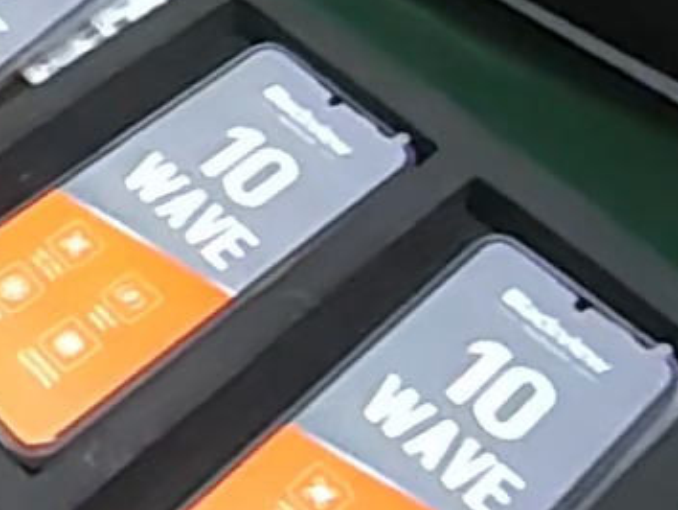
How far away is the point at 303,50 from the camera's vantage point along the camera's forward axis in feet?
1.599

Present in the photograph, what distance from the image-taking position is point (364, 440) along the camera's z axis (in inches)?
15.90

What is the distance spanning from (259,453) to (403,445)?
0.043m

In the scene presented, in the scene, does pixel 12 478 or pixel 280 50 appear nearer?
pixel 12 478

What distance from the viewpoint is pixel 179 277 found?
43.1cm

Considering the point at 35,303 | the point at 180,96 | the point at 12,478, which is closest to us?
the point at 12,478

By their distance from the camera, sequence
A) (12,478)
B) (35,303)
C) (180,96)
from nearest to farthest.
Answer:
(12,478)
(35,303)
(180,96)

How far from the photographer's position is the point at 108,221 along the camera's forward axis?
0.441 m

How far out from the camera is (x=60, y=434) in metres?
0.397

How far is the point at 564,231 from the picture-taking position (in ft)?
1.476

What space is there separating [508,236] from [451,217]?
2.0cm

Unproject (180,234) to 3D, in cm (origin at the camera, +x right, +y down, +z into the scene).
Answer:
(-5.2, -0.7, 43.9)

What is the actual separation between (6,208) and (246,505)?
13.3cm

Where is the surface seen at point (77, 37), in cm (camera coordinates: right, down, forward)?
(-9.8, -8.2, 49.7)

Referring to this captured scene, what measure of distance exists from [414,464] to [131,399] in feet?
0.287

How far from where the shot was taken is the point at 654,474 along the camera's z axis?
40.0 centimetres

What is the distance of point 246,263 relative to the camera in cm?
43.5

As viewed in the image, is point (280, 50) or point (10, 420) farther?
point (280, 50)

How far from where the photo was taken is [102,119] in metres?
0.463

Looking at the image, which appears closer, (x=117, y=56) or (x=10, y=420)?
(x=10, y=420)

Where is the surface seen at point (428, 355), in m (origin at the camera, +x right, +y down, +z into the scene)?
(0.028, 0.031, 0.422)

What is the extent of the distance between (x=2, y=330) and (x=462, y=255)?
5.92 inches
